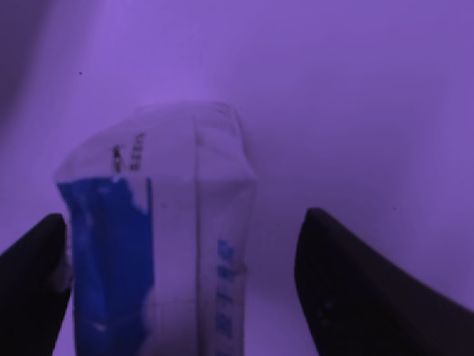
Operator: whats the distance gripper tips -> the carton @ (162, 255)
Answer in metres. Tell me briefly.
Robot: 0.038 m in a straight line.
